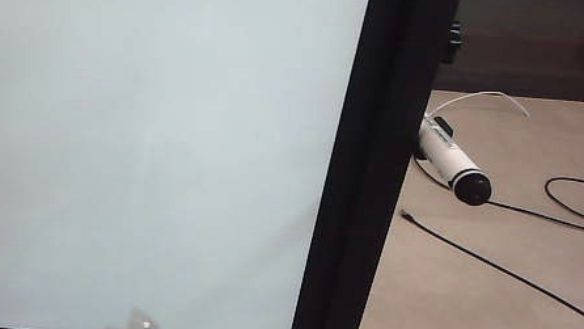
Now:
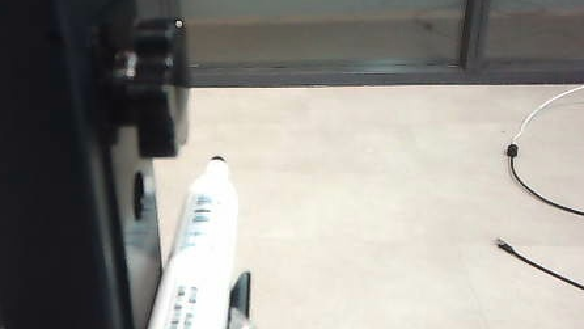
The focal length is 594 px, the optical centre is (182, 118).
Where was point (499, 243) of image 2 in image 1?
[403, 213]
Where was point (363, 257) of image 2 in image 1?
hidden
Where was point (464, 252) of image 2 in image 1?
hidden
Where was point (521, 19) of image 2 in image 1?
hidden
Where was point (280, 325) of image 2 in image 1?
hidden
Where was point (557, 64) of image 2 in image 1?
[452, 73]
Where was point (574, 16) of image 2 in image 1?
[470, 34]
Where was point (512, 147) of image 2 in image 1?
hidden
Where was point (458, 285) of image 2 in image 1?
hidden
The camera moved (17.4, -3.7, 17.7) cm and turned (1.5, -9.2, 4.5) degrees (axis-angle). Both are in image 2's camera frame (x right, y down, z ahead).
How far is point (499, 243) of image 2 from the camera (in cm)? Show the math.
Same point in image 1: (403, 213)
Lens distortion: small
Without the rotation = (403, 213) rotated by (-1.5, 9.2, -4.5) degrees = (529, 214)
Disparity in x = 529 − 499 = 30 px
Pixels from centre = 529 − 182 = 347 px
Depth = (focal length × move right − pixels from centre × move ahead) ÷ disparity = (594 × 17.4 − 347 × 17.7) ÷ 30 = (10335.6 − 6141.9) ÷ 30 = 4193.7 ÷ 30 = 139.8 cm
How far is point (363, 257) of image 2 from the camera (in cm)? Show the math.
Same point in image 1: hidden, so can't triangulate
Depth ≈ 137.8 cm
